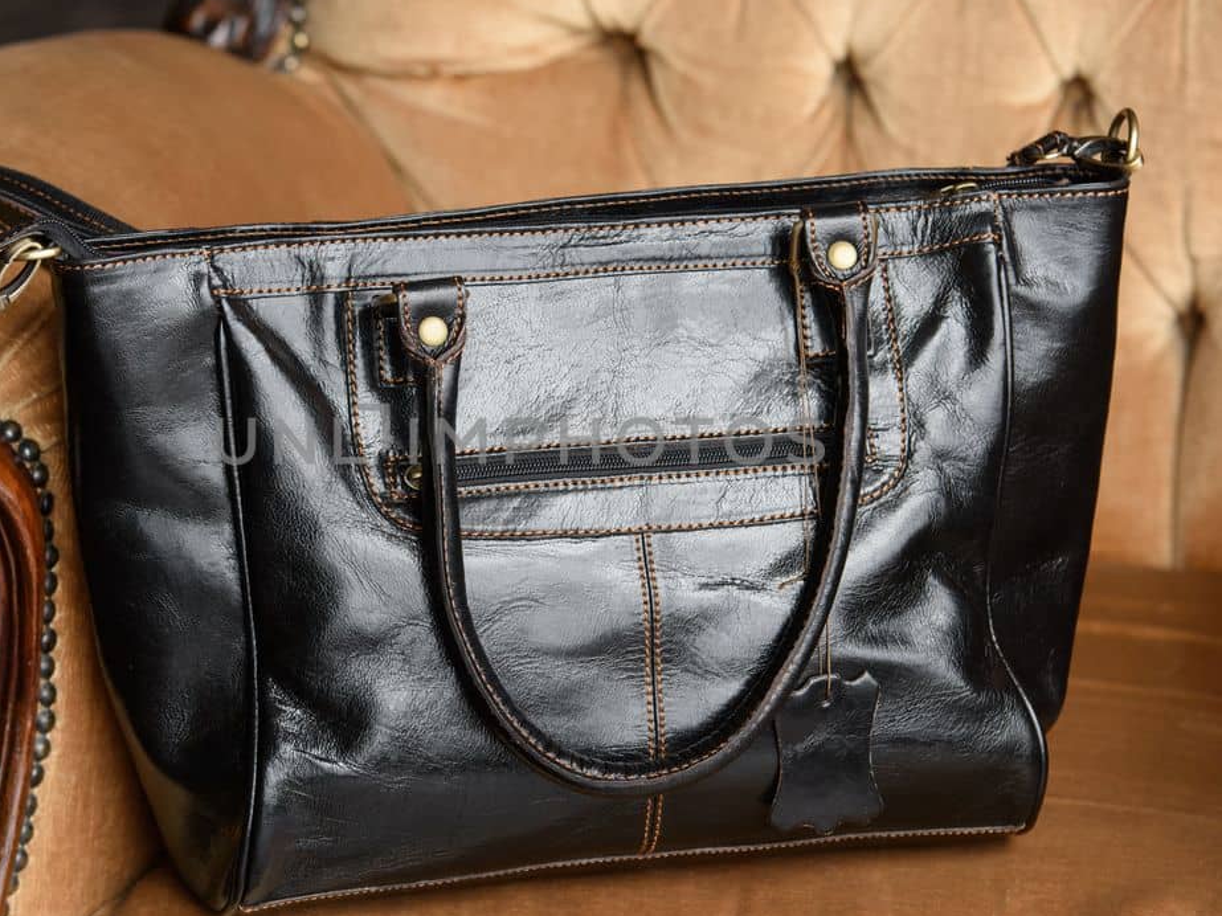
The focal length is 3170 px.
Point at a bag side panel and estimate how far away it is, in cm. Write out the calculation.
Location: (162, 549)
Opposite edges: (125, 270), (213, 906)
Apparent size = sqrt((213 - 125)^2 + (906 - 270)^2) = 642 px
Actual size ≈ 23.1 cm
Depth = focal length * actual size / apparent size = 3170 * 23.1 / 642 = 114.1 cm
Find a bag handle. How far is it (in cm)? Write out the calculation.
Location: (821, 583)
Opposite edges: (478, 702), (875, 223)
Apparent size = sqrt((875 - 478)^2 + (702 - 223)^2) = 622 px
Actual size ≈ 22.6 cm
Depth = focal length * actual size / apparent size = 3170 * 22.6 / 622 = 115.2 cm
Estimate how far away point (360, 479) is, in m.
1.143
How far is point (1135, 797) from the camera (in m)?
1.237
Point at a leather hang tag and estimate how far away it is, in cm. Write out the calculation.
Location: (826, 755)
Opposite edges: (816, 831), (840, 677)
Apparent size = sqrt((840 - 816)^2 + (831 - 677)^2) = 156 px
Actual size ≈ 5.8 cm
Depth = focal length * actual size / apparent size = 3170 * 5.8 / 156 = 117.9 cm
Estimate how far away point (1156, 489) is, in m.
1.492
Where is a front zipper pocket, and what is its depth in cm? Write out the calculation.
Location: (617, 461)
Opposite edges: (388, 477), (821, 448)
Apparent size = sqrt((821 - 388)^2 + (477 - 448)^2) = 434 px
Actual size ≈ 15.7 cm
Depth = focal length * actual size / apparent size = 3170 * 15.7 / 434 = 114.7 cm
